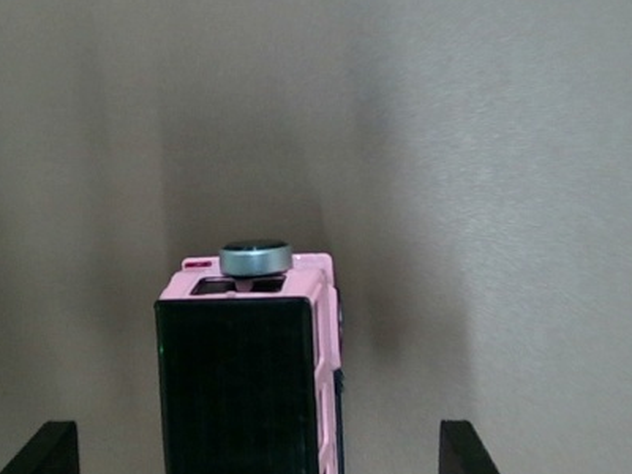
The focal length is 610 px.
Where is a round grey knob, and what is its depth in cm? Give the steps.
Location: (250, 258)
Edges: (220, 261), (290, 255)
Span in pixels = sqrt((290 - 220)^2 + (261 - 255)^2) = 70 px
Actual span: about 2.0 cm
Depth = focal length * actual span / span in pixels = 610 * 2.0 / 70 = 17.4 cm
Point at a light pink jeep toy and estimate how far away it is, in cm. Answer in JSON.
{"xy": [247, 316], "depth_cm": 15.4}
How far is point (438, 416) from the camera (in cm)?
20.4
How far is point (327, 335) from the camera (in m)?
0.176
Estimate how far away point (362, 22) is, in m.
0.199
